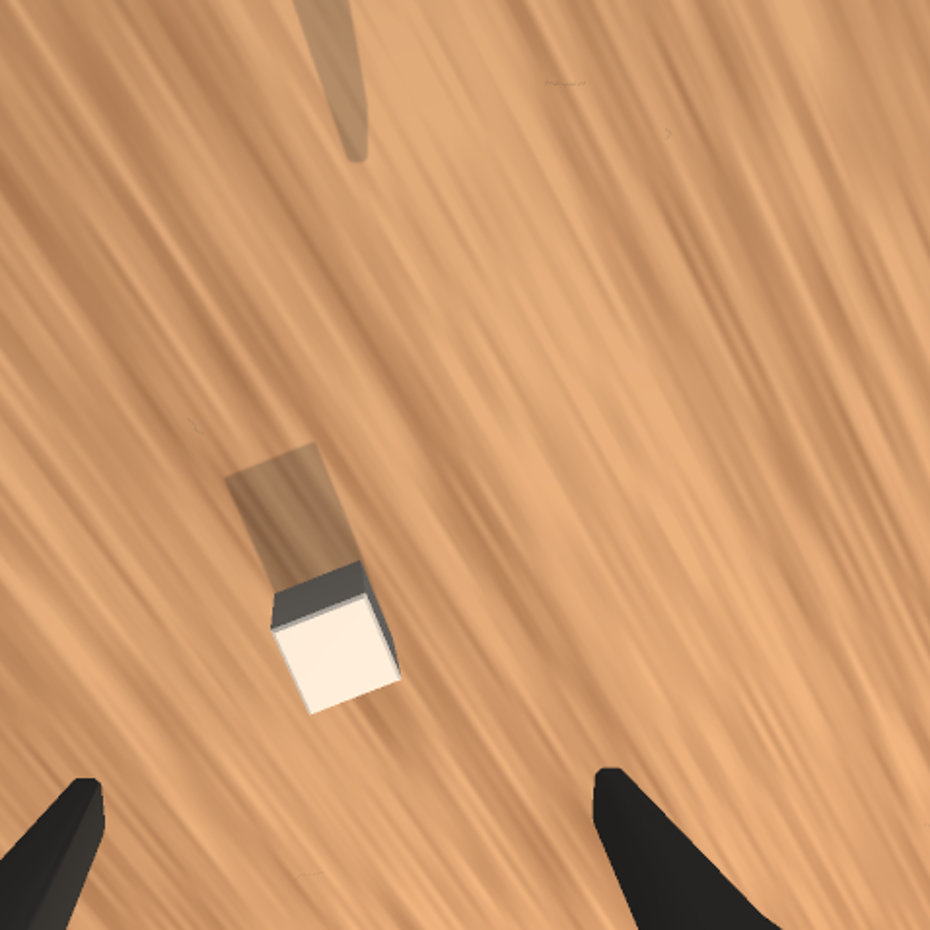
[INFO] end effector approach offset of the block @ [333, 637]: 5.3 centimeters
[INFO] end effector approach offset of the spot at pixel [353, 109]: 7.9 centimeters
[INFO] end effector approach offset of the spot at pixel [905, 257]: 8.3 centimeters
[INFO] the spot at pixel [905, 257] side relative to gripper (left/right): right
